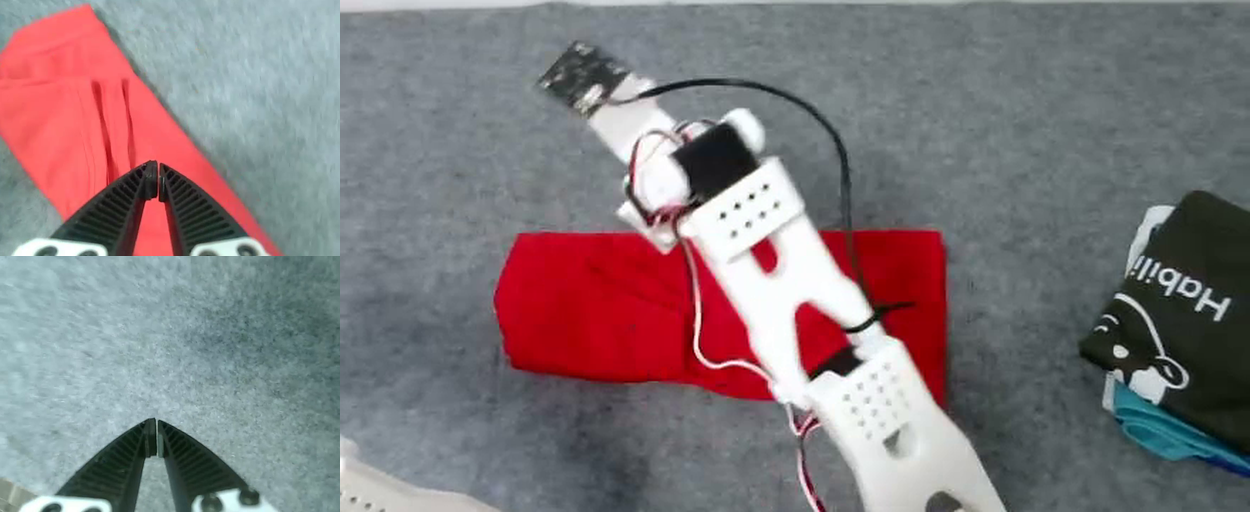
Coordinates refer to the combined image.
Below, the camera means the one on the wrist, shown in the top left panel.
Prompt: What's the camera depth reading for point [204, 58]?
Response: 22.4 centimeters

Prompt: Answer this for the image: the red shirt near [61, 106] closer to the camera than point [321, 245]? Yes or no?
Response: yes

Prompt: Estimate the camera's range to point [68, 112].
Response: 20.7 centimeters

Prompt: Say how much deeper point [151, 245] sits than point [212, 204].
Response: 12.3 centimeters

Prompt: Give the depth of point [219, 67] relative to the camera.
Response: 22.6 centimeters

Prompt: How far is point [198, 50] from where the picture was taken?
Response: 22.4 centimeters

